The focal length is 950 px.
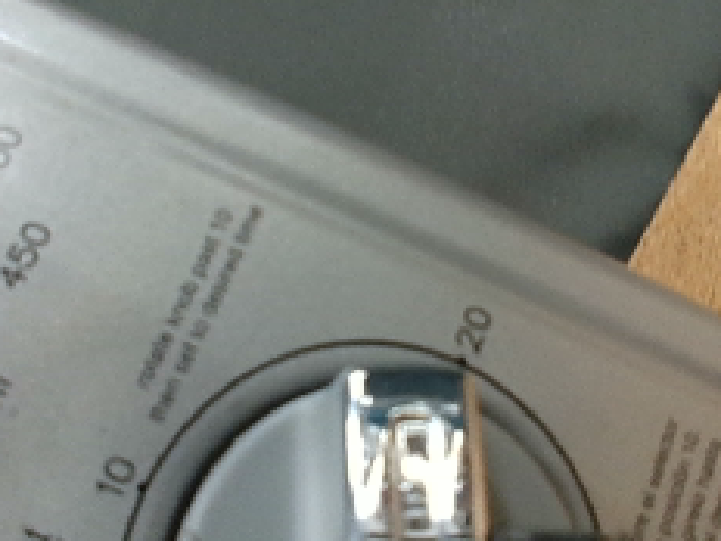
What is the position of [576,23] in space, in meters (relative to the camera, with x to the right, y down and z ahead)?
(0.083, -0.095, 0.368)

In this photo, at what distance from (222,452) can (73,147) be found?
3.1 centimetres

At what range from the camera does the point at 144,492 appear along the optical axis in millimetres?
82

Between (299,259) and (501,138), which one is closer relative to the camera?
(299,259)

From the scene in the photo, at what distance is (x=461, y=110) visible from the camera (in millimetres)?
370

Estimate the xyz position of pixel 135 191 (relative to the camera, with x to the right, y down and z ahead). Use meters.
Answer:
(-0.021, -0.007, 0.088)

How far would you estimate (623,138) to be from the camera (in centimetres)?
37.2

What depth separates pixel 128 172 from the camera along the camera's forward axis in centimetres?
8.8

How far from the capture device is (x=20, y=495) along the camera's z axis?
8.1 cm

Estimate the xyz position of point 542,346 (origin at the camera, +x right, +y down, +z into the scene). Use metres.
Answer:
(0.017, 0.007, 0.091)

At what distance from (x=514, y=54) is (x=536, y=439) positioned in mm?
299

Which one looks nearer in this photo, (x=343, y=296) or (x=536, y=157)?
(x=343, y=296)

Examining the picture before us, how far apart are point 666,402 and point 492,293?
20 millimetres

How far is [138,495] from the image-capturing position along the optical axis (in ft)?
0.270

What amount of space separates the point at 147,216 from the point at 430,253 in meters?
0.027

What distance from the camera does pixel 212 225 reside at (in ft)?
0.289

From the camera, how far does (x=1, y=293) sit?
8.4cm

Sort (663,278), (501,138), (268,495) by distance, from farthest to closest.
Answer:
(501,138) > (663,278) > (268,495)

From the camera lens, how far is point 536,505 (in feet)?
0.287

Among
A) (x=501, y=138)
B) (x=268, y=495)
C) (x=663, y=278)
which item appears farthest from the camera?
(x=501, y=138)

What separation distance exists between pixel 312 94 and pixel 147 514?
0.300m

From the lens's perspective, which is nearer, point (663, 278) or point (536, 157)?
point (663, 278)

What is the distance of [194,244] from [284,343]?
0.012m
